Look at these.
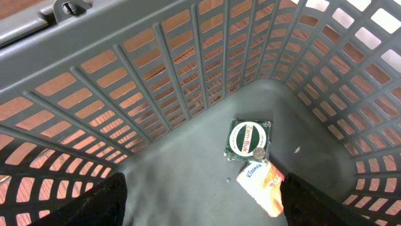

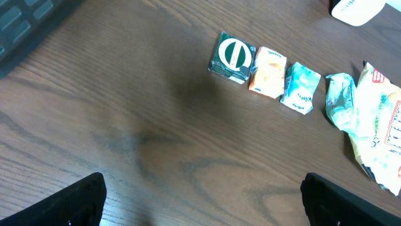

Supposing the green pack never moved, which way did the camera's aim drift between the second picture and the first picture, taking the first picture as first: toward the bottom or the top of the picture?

the bottom

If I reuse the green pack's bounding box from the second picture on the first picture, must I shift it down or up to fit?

down

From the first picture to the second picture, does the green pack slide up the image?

yes

